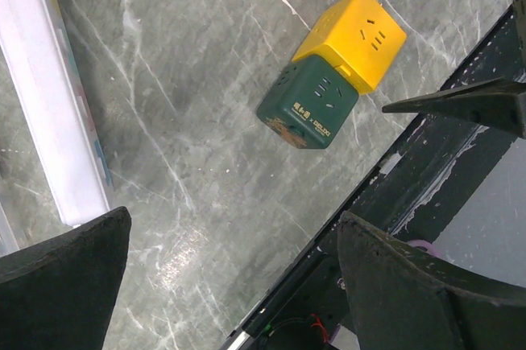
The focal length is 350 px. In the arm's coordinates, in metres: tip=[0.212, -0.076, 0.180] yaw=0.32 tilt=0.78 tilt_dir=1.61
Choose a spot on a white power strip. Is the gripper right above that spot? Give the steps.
White power strip: at (22, 5)
Going straight down, the gripper lands at: (191, 168)
Offset right in the image ≈ -0.103 m
Offset up in the image ≈ 0.105 m
Image right, in the arm's axes = (cos(yaw), sin(yaw)) = (cos(0.32), sin(0.32)) = (0.949, 0.315)
Image up, in the arm's axes = (-sin(yaw), cos(yaw)) = (-0.315, 0.949)
Move = offset right × image right + offset up × image up = -0.103 × (0.949, 0.315) + 0.105 × (-0.315, 0.949) = (-0.131, 0.067) m
New position = tip + move = (0.212, -0.076) + (-0.131, 0.067) = (0.081, -0.009) m
Distance to move = √((-0.131)² + 0.067²) = 0.147 m
Lined up (within 0.02 m)? 0.147 ≥ 0.02, so no
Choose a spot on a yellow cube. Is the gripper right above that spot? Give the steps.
Yellow cube: at (356, 37)
Going straight down, the gripper lands at: (191, 168)
Offset right in the image ≈ 0.121 m
Offset up in the image ≈ 0.108 m
Image right, in the arm's axes = (cos(yaw), sin(yaw)) = (cos(0.32), sin(0.32)) = (0.949, 0.315)
Image up, in the arm's axes = (-sin(yaw), cos(yaw)) = (-0.315, 0.949)
Move = offset right × image right + offset up × image up = 0.121 × (0.949, 0.315) + 0.108 × (-0.315, 0.949) = (0.081, 0.141) m
New position = tip + move = (0.212, -0.076) + (0.081, 0.141) = (0.293, 0.065) m
Distance to move = √(0.081² + 0.141²) = 0.163 m
Lined up (within 0.02 m)? 0.163 ≥ 0.02, so no
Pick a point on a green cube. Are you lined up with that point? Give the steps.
Green cube: at (312, 96)
Going straight down, the gripper lands at: (191, 168)
Offset right in the image ≈ 0.088 m
Offset up in the image ≈ 0.062 m
Image right, in the arm's axes = (cos(yaw), sin(yaw)) = (cos(0.32), sin(0.32)) = (0.949, 0.315)
Image up, in the arm's axes = (-sin(yaw), cos(yaw)) = (-0.315, 0.949)
Move = offset right × image right + offset up × image up = 0.088 × (0.949, 0.315) + 0.062 × (-0.315, 0.949) = (0.064, 0.087) m
New position = tip + move = (0.212, -0.076) + (0.064, 0.087) = (0.276, 0.011) m
Distance to move = √(0.064² + 0.087²) = 0.108 m
Lined up (within 0.02 m)? 0.108 ≥ 0.02, so no
